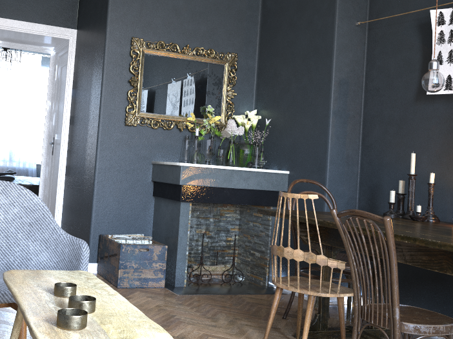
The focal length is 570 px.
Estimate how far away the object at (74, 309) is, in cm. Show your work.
Opposite edges: (73, 283), (73, 330)
Physical size ≈ 12.2 cm
Apparent size = 330 - 283 = 47 px
Distance from the camera = focal length * physical size / apparent size = 570 * 12.2 / 47 = 148.0 cm
